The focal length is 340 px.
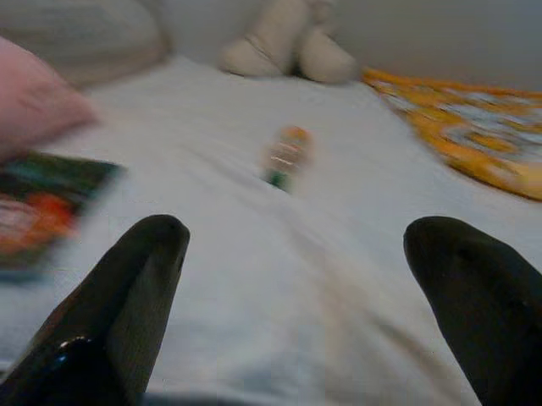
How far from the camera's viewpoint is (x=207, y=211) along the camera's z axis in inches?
17.49

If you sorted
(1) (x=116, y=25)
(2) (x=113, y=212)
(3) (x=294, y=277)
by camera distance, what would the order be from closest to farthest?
1. (3) (x=294, y=277)
2. (2) (x=113, y=212)
3. (1) (x=116, y=25)

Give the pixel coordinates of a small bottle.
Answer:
(287, 157)

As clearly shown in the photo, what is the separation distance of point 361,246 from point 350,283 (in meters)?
0.066

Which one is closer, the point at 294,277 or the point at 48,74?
the point at 294,277

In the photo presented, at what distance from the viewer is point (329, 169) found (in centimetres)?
59.6

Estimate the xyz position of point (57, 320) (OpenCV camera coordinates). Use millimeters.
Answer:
(-37, 21, 60)

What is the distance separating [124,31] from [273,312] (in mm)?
984

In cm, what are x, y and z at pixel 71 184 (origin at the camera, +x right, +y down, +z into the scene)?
(-25.6, -2.1, 44.3)

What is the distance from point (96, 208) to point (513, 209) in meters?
0.595

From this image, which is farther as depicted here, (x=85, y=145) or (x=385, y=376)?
(x=85, y=145)

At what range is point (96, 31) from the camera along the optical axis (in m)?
0.896

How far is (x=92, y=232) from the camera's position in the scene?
39.4 centimetres

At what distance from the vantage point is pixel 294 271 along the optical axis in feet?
1.200

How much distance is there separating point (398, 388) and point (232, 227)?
237 mm

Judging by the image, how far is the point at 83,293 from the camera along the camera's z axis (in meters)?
0.064

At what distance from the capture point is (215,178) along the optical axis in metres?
0.523

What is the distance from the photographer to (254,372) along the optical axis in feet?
0.957
